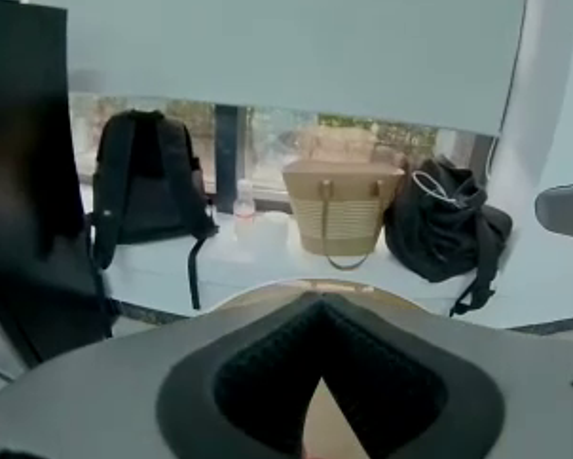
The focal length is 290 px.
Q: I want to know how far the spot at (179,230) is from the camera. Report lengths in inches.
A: 33.2 in
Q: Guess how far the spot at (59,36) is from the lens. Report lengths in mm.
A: 501 mm
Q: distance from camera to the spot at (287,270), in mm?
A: 844 mm
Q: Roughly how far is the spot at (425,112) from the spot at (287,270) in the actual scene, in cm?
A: 62.4 cm
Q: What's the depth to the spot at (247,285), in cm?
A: 87.7 cm
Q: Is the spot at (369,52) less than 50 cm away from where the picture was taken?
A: no
